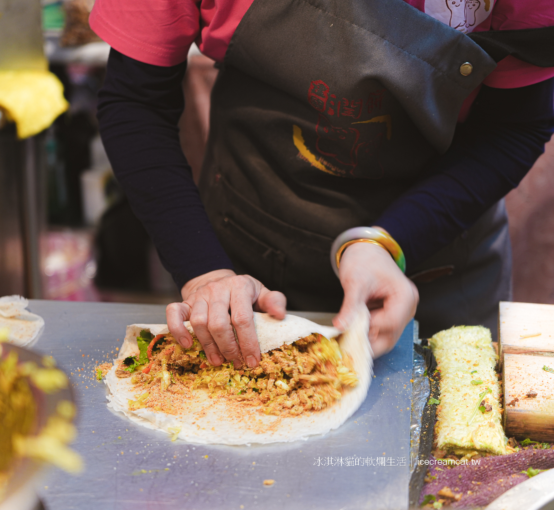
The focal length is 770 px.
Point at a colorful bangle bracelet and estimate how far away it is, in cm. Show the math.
Location: (366, 238)
Opposite edges: (333, 243), (401, 249)
Size in the image = sqrt((401 - 333)^2 + (249 - 243)^2) = 68 px
True size: about 6.8 cm
Depth = focal length * true size / size in the image = 770 * 6.8 / 68 = 77.0 cm
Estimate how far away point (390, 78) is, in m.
0.694
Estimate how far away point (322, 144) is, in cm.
78.1
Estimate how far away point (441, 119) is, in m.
0.736
